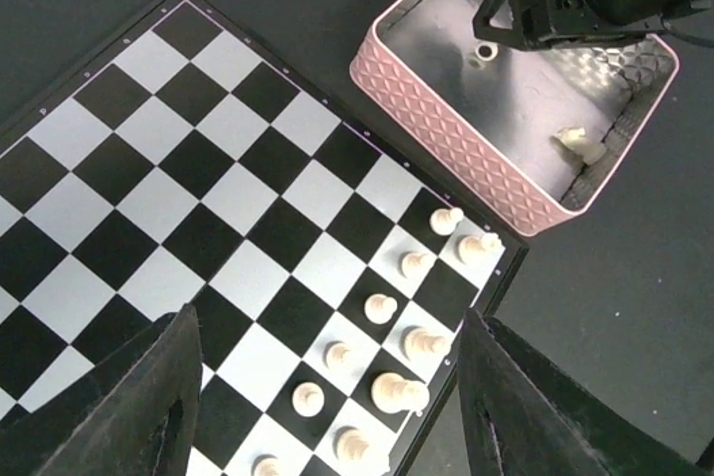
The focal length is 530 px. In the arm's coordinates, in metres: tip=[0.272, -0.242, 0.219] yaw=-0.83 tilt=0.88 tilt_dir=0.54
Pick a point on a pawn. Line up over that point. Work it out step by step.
Pawn: at (445, 220)
Going straight down, the gripper lands at: (244, 373)
Error right in the picture ≈ 0.112 m
Error up in the picture ≈ 0.085 m
Picture right, in the arm's axes = (cos(yaw), sin(yaw)) = (cos(-0.83), sin(-0.83)) = (0.675, -0.738)
Picture up, in the arm's axes = (-sin(yaw), cos(yaw)) = (0.738, 0.675)
Move = error right × picture right + error up × picture up = 0.112 × (0.675, -0.738) + 0.085 × (0.738, 0.675) = (0.138, -0.025) m
Goal = tip + move = (0.272, -0.242) + (0.138, -0.025) = (0.410, -0.267) m
Distance to move = √(0.138² + (-0.025)²) = 0.140 m
Lined up before the move (within 0.02 m)? 0.140 ≥ 0.02, so no
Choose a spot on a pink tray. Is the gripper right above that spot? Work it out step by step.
Pink tray: at (487, 118)
Going straight down, the gripper lands at: (244, 373)
Error right in the picture ≈ 0.159 m
Error up in the picture ≈ 0.168 m
Picture right, in the arm's axes = (cos(yaw), sin(yaw)) = (cos(-0.83), sin(-0.83)) = (0.675, -0.738)
Picture up, in the arm's axes = (-sin(yaw), cos(yaw)) = (0.738, 0.675)
Move = error right × picture right + error up × picture up = 0.159 × (0.675, -0.738) + 0.168 × (0.738, 0.675) = (0.231, -0.004) m
Goal = tip + move = (0.272, -0.242) + (0.231, -0.004) = (0.503, -0.246) m
Distance to move = √(0.231² + (-0.004)²) = 0.231 m
Lined up (within 0.02 m)? 0.231 ≥ 0.02, so no
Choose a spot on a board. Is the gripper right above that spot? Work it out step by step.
Board: at (186, 172)
Going straight down, the gripper lands at: (244, 373)
Error right in the picture ≈ -0.039 m
Error up in the picture ≈ 0.104 m
Picture right, in the arm's axes = (cos(yaw), sin(yaw)) = (cos(-0.83), sin(-0.83)) = (0.675, -0.738)
Picture up, in the arm's axes = (-sin(yaw), cos(yaw)) = (0.738, 0.675)
Move = error right × picture right + error up × picture up = -0.039 × (0.675, -0.738) + 0.104 × (0.738, 0.675) = (0.050, 0.099) m
Goal = tip + move = (0.272, -0.242) + (0.050, 0.099) = (0.322, -0.143) m
Distance to move = √(0.050² + 0.099²) = 0.111 m
Lined up (within 0.02 m)? 0.111 ≥ 0.02, so no
